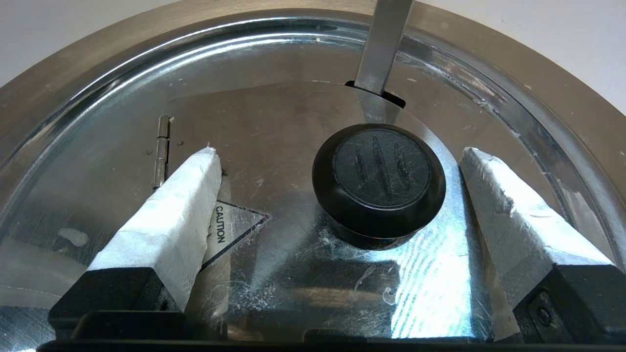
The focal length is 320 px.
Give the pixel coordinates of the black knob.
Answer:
(379, 179)

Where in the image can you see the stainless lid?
(274, 122)

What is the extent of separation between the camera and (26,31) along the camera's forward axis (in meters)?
0.172

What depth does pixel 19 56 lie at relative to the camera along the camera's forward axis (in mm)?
162
